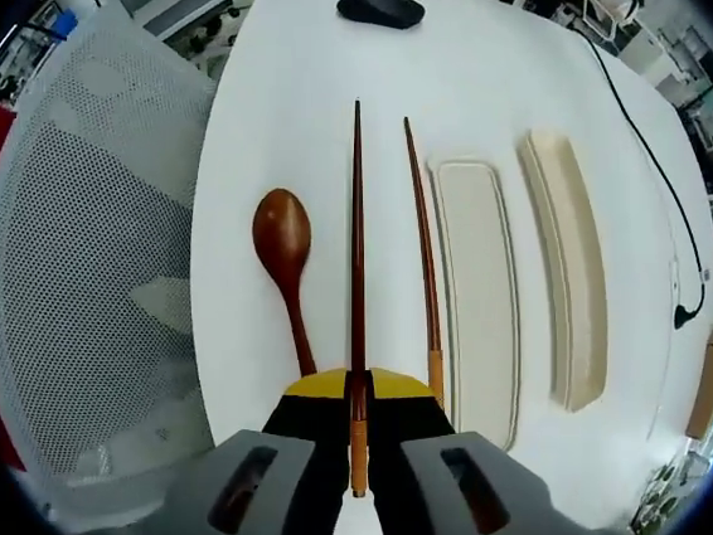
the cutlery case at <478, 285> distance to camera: 17.1 centimetres
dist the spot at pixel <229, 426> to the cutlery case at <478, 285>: 21.3 centimetres
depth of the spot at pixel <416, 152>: 18.2 centimetres
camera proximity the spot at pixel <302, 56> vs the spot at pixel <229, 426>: The spot at pixel <229, 426>
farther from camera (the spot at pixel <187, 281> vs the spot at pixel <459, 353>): The spot at pixel <187, 281>
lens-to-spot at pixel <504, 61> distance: 19.6 centimetres
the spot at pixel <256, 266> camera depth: 17.5 centimetres
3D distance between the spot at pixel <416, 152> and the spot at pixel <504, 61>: 19.0 centimetres
